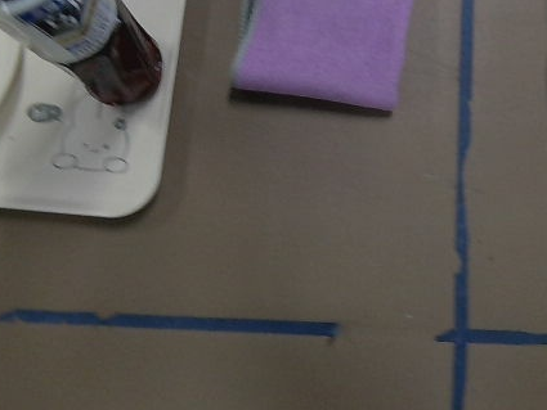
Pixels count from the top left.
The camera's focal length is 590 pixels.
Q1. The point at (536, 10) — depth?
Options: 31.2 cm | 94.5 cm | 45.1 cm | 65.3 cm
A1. 45.1 cm

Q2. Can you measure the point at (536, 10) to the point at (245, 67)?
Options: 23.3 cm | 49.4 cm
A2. 23.3 cm

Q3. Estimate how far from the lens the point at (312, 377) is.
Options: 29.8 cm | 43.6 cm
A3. 43.6 cm

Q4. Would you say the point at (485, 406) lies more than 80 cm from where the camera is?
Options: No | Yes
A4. No

